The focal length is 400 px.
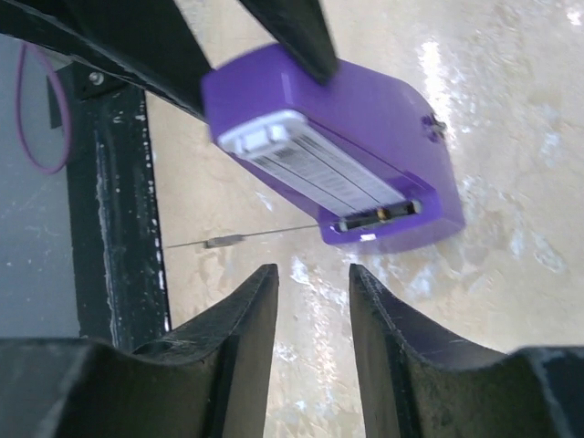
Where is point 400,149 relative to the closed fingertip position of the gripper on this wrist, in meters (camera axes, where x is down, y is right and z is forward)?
(-0.063, 0.047, 0.048)

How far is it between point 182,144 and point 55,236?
184mm

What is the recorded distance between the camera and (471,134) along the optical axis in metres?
0.292

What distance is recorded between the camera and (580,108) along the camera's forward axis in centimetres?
26.4

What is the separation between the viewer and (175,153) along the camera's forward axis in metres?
0.401

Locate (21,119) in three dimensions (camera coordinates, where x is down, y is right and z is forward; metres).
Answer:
(-0.116, -0.318, 0.483)

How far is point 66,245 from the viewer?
440 mm

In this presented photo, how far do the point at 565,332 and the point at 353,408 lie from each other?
16.6 centimetres

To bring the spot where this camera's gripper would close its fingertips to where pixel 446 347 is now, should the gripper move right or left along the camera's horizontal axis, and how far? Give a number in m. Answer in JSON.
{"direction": "right", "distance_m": 0.022}

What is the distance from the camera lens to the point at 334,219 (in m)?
0.255

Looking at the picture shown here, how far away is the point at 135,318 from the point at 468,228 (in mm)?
321

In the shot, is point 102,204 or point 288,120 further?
point 102,204

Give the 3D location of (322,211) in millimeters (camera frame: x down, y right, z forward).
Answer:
(-5, 20, 252)

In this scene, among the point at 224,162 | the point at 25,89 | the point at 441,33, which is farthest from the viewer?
the point at 25,89

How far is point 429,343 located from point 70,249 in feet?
1.471

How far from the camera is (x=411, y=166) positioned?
0.672 feet

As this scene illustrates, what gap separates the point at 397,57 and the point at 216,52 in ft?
0.578

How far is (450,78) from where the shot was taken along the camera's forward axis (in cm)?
30.1

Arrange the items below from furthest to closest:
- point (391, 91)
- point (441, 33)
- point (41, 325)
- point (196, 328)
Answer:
point (41, 325) > point (441, 33) > point (391, 91) > point (196, 328)

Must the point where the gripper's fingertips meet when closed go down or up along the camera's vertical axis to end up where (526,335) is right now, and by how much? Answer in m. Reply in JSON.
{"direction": "down", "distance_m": 0.054}

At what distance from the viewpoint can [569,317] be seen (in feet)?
0.845

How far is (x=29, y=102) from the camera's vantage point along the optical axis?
479 millimetres

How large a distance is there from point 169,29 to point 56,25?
44mm

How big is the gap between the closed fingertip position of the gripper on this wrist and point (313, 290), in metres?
0.189

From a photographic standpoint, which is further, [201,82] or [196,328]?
[201,82]

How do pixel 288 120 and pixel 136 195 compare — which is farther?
pixel 136 195

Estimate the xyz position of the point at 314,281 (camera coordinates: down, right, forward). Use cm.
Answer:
(5.3, 1.9, 33.3)
